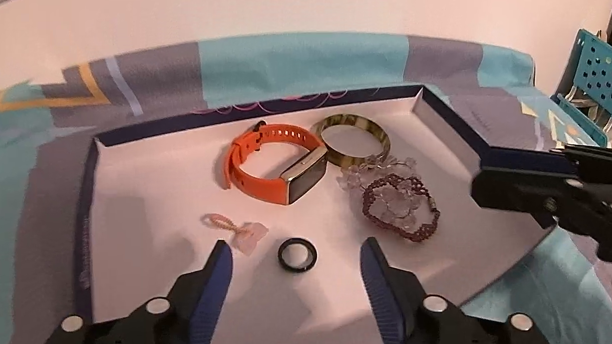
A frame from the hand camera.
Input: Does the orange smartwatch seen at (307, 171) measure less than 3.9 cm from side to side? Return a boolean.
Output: false
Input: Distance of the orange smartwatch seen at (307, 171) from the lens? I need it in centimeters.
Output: 19.2 cm
